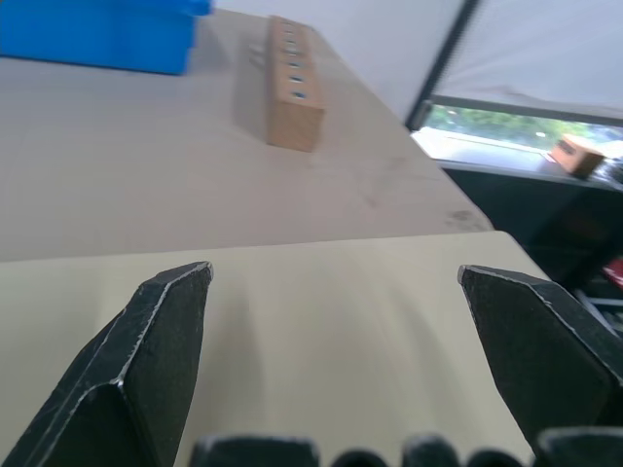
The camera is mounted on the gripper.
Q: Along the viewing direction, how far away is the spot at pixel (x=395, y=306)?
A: About 17.2 cm.
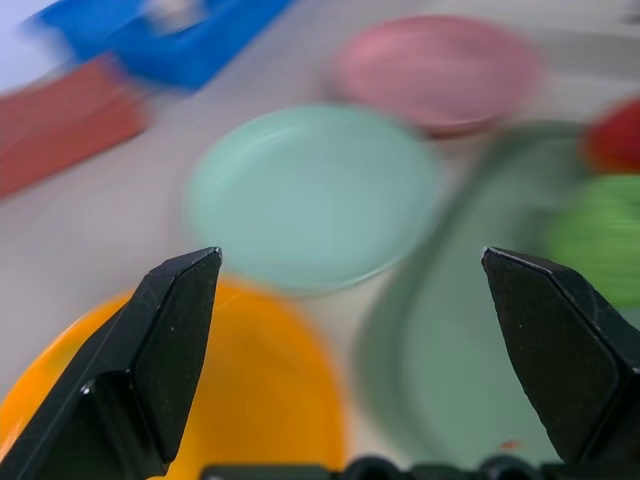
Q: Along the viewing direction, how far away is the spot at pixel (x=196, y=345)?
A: About 8.5 cm.
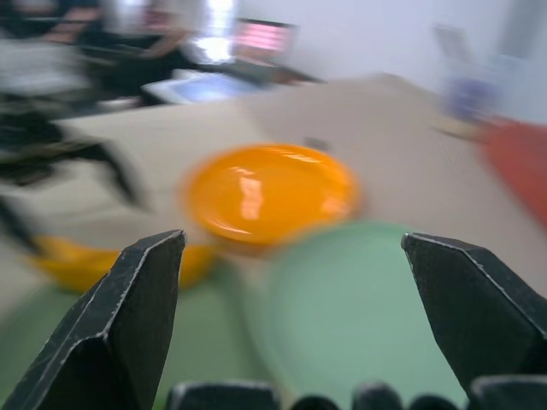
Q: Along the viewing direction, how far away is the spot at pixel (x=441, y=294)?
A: About 8.3 cm.
